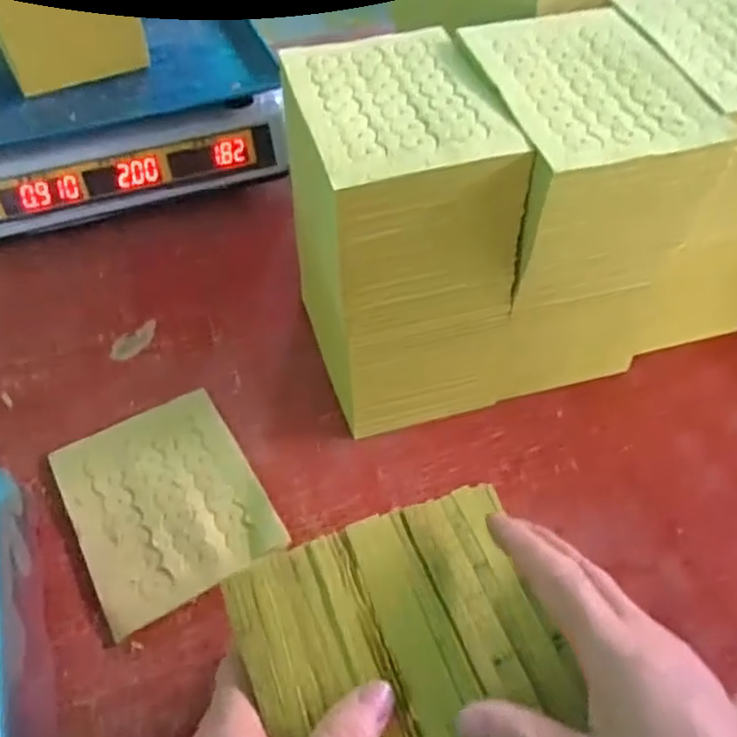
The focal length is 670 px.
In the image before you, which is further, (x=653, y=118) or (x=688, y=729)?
(x=653, y=118)

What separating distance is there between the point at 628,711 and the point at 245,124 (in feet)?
1.881

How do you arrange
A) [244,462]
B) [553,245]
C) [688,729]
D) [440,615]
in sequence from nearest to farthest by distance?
[688,729] → [440,615] → [553,245] → [244,462]

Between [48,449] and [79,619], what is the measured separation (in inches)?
5.42

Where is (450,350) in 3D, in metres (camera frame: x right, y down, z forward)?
(0.059, -0.013, 0.477)

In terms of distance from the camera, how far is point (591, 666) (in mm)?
265

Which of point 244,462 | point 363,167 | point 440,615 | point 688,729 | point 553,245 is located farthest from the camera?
point 244,462

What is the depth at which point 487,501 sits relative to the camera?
0.355 metres

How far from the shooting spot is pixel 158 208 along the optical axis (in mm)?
674

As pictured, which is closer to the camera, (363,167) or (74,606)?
(363,167)

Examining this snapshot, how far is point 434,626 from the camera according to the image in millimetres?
314

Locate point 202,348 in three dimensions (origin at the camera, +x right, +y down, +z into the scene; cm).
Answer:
(-14.1, -1.7, 56.6)

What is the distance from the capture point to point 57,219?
620 millimetres

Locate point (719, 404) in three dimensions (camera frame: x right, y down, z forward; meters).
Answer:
(0.280, 0.029, 0.532)

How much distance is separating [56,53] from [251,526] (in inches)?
18.72

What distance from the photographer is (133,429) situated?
0.512 meters

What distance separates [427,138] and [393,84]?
6.6 centimetres

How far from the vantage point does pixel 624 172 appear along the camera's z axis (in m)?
0.378

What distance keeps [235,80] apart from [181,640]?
499 millimetres

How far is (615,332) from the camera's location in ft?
1.698

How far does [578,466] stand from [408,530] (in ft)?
0.677

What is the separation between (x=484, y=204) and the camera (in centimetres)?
39.8

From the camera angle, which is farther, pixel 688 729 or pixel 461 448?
pixel 461 448
